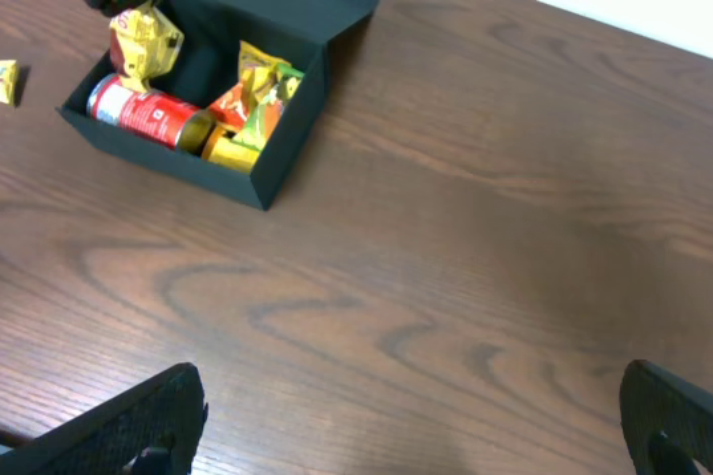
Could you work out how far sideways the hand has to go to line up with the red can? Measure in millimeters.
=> Left 250 millimeters.
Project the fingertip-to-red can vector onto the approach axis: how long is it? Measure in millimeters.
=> 359 millimeters.
